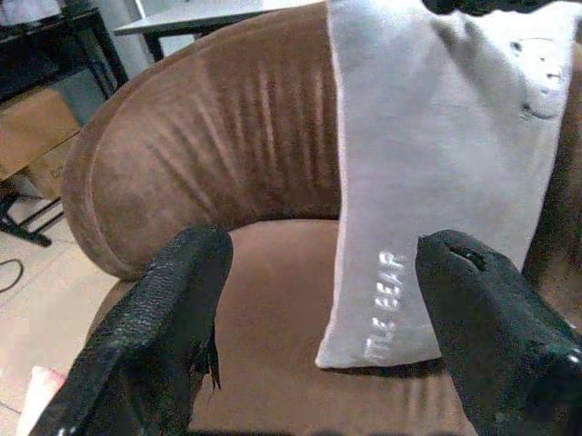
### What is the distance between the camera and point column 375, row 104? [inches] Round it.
12 inches

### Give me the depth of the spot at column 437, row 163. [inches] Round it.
13 inches

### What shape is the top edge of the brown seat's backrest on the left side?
It is curved and rounded.

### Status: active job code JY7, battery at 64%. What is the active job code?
JY7

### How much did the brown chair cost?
The photo can't show its price.

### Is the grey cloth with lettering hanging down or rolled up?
The cloth is hanging down over the seat.

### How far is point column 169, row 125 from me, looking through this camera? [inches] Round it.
25 inches

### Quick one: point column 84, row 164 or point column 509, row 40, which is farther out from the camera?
Point column 84, row 164

